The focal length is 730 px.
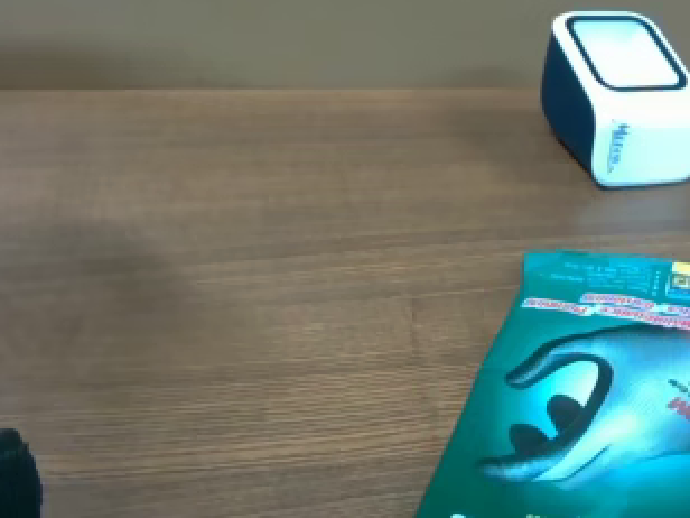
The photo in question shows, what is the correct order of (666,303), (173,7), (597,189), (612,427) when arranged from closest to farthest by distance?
(612,427) → (666,303) → (597,189) → (173,7)

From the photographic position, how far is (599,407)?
290 mm

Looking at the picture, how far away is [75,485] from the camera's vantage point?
29.1 centimetres

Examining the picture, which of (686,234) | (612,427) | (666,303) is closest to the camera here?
(612,427)

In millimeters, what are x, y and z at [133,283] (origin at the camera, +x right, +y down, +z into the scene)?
(-108, 12, 391)

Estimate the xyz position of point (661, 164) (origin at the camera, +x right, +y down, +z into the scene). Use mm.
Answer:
(217, -64, 475)

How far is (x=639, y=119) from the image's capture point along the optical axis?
45.4 centimetres

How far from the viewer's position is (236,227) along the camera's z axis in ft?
1.427

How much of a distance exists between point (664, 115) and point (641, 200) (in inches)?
2.29

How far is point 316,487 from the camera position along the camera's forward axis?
0.290 metres

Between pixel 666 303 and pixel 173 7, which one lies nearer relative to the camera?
pixel 666 303

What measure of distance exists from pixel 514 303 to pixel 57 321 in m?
0.222

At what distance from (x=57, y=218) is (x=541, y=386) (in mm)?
294

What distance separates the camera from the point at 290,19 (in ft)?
1.874

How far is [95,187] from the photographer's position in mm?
469

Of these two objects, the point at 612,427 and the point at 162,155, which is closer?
the point at 612,427

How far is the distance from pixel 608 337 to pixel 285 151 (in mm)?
272

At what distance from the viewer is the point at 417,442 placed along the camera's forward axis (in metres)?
0.307

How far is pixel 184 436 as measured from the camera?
0.311 meters

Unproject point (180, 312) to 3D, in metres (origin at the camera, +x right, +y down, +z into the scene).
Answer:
(-0.080, 0.026, 0.373)

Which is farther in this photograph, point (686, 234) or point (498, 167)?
point (498, 167)

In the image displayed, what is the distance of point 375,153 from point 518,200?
0.109m

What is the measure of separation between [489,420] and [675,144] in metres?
0.276
